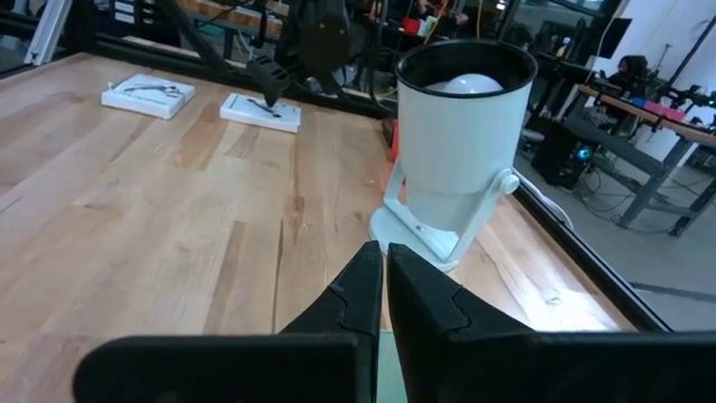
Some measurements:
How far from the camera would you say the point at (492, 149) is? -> Looks like 11.2 inches.
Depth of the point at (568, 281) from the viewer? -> Approximately 16.1 inches.
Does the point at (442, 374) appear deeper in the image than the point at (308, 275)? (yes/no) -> no
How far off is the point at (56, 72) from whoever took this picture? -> About 20.6 inches.
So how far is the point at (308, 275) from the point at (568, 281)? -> About 11.8 inches.
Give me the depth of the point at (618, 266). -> Looks like 91.6 inches.
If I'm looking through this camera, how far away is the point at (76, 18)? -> Approximately 23.3 inches.
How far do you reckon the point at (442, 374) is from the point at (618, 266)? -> Approximately 112.3 inches.
